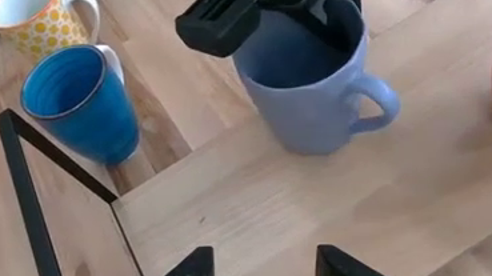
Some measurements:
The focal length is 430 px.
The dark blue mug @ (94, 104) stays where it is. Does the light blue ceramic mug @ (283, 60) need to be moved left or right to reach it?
left
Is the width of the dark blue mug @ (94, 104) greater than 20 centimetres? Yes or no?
no
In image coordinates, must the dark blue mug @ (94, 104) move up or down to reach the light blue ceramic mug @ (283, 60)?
up
